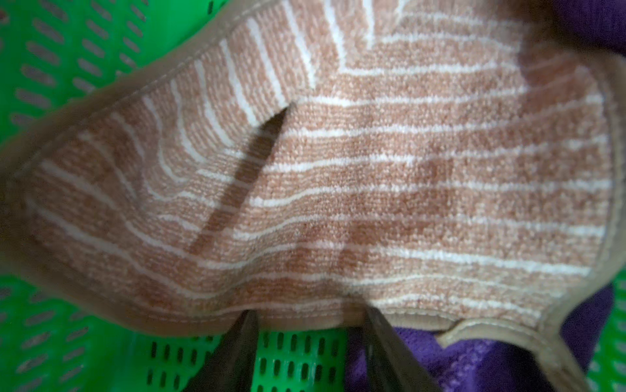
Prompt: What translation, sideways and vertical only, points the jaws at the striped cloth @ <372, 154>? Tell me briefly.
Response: About 25 millimetres right and 62 millimetres up.

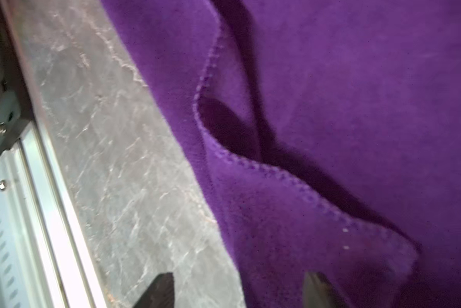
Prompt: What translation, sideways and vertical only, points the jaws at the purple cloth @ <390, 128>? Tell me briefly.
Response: About 62 millimetres right and 45 millimetres up.

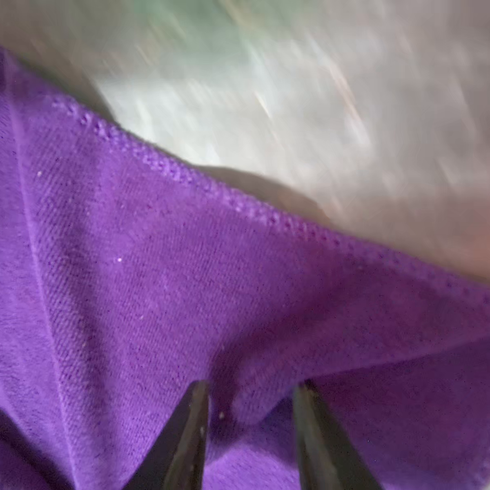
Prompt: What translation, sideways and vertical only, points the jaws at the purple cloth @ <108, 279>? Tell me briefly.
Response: About 53 millimetres left and 29 millimetres up.

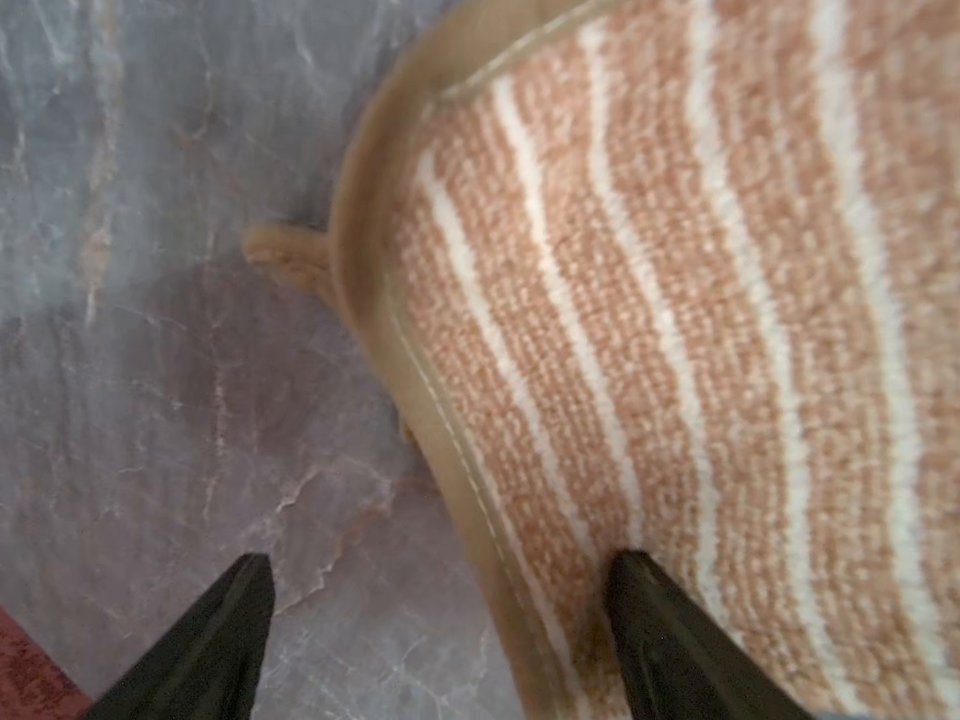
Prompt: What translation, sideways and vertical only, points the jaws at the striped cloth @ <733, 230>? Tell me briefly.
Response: About 41 millimetres right and 70 millimetres up.

